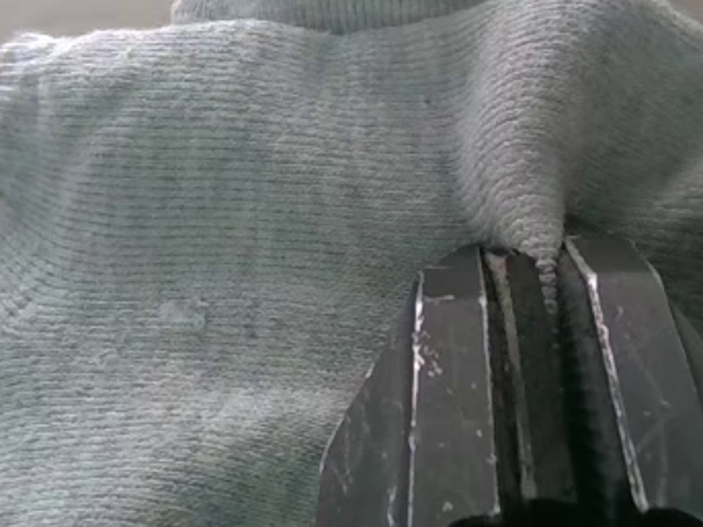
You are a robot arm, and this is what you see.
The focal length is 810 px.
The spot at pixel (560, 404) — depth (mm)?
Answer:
~67 mm
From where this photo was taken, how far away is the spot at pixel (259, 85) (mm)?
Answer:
~109 mm
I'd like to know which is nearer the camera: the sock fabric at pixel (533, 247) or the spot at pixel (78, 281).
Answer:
the sock fabric at pixel (533, 247)
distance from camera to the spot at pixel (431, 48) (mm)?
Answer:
~105 mm
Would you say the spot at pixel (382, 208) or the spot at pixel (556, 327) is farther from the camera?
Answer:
the spot at pixel (382, 208)
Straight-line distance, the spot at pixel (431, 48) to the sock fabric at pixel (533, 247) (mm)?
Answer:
~34 mm
